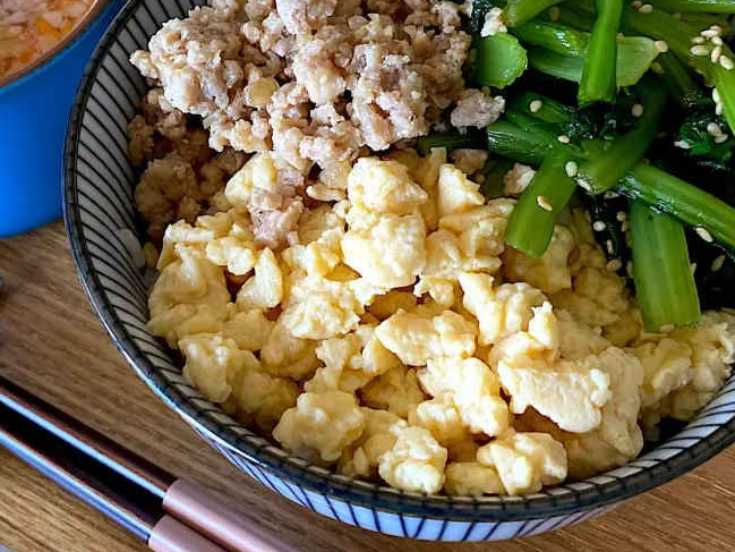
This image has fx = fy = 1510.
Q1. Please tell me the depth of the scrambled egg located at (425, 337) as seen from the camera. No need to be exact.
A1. 30 cm.

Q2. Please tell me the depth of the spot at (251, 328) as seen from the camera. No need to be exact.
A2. 31 cm.

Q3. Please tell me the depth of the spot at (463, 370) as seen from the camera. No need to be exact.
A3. 30 cm.

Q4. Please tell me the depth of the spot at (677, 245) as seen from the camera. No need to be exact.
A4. 31 cm.

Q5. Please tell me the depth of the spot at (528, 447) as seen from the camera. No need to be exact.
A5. 29 cm.

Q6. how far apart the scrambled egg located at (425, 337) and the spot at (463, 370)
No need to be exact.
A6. 1 cm.

